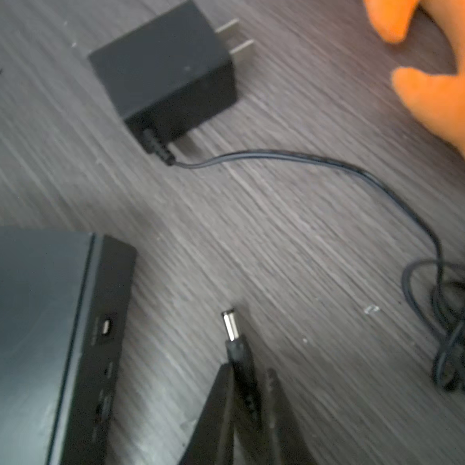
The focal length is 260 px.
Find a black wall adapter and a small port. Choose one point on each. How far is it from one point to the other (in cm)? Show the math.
Black wall adapter: at (164, 86), depth ≈ 10.2 cm
Small port: at (106, 327), depth ≈ 9.3 cm
Difference across the image ≈ 8.6 cm
Depth difference = 10.2 − 9.3 = 0.9 cm
Total distance = √(difference across the image² + depth difference²) = √(8.6² + 0.9²) = 8.6 cm
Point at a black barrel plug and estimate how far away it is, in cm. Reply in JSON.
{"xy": [232, 327], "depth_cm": 9.8}
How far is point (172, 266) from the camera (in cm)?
11.0
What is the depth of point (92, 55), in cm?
10.6
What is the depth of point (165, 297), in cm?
10.7
